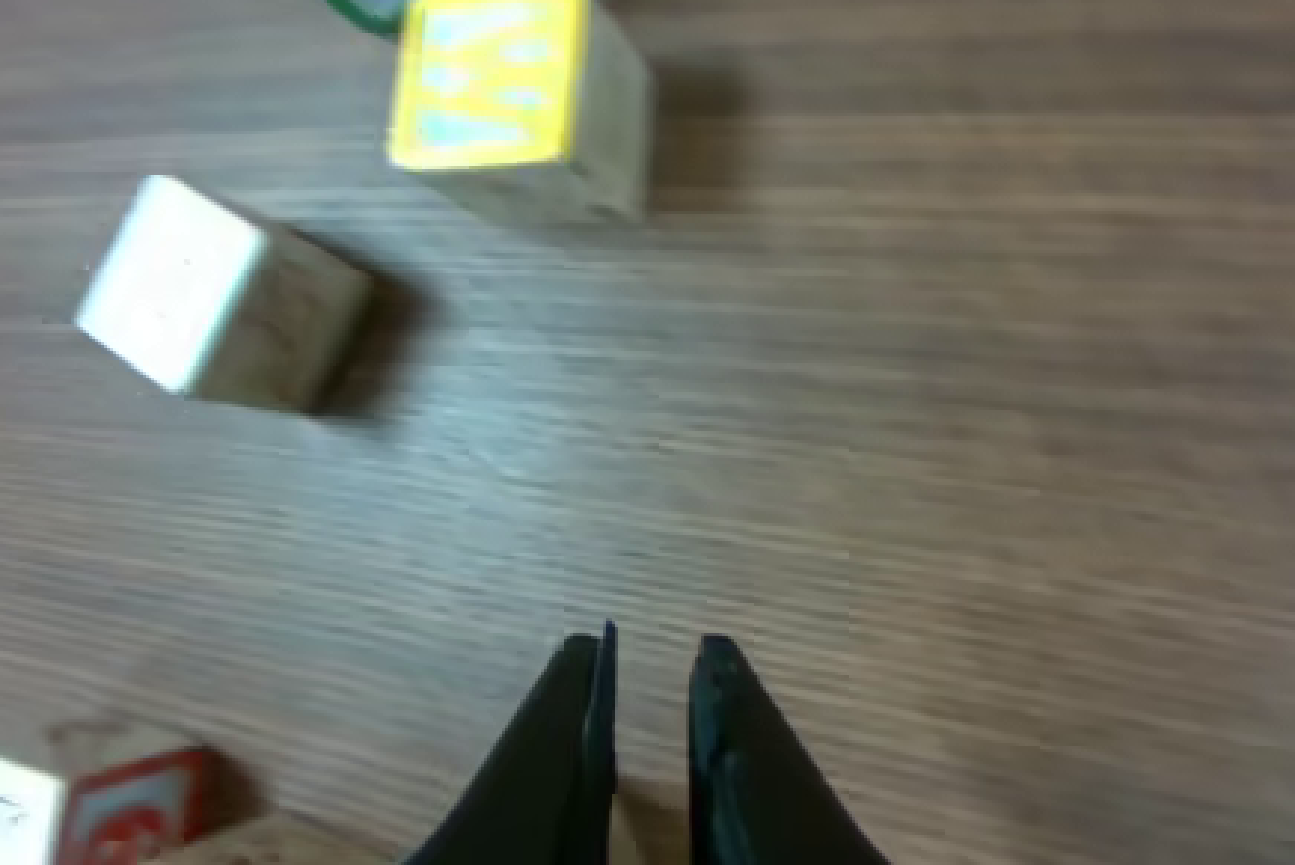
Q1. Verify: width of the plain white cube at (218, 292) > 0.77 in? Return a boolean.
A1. True

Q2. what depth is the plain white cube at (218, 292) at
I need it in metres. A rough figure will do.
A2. That's 0.16 m.

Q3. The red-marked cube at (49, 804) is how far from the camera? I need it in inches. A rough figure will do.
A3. The camera is 6 in from the red-marked cube at (49, 804).

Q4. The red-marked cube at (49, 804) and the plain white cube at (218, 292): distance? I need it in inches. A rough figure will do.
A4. roughly 3 in

